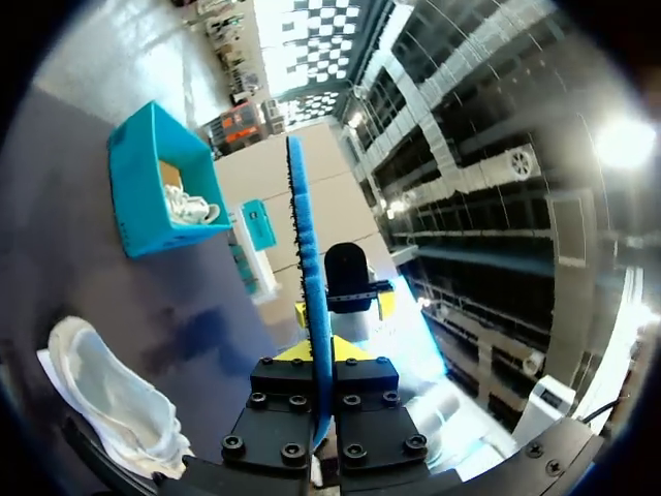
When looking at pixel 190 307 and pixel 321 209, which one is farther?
pixel 321 209

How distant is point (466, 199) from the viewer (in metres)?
4.16

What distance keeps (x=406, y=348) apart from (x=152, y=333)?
184.0 cm

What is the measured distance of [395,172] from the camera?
633.6 centimetres

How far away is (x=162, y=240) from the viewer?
333 millimetres

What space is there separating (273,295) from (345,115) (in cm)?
742.9

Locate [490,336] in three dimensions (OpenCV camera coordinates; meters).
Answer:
(4.062, 2.087, 4.086)

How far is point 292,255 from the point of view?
2.28m

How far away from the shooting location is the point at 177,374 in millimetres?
310

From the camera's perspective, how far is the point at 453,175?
12.557 ft

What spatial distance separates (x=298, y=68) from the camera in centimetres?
453.7

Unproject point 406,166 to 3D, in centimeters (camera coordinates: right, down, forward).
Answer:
(225.3, -249.6, 568.7)

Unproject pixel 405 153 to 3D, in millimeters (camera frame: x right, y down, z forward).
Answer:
(2195, -2847, 5501)

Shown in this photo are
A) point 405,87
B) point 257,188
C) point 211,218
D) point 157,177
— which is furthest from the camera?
point 405,87

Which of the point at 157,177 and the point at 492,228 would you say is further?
the point at 492,228

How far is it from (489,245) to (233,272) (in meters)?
5.03

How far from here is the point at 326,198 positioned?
2.34 metres

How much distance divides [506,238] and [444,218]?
1989 mm

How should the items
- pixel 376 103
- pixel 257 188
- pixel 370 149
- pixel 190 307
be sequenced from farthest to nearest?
pixel 370 149 → pixel 376 103 → pixel 257 188 → pixel 190 307

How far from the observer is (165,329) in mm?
344

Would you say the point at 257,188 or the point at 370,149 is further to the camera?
the point at 370,149

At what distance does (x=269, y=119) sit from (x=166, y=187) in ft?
12.67

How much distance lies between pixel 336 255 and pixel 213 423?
454mm
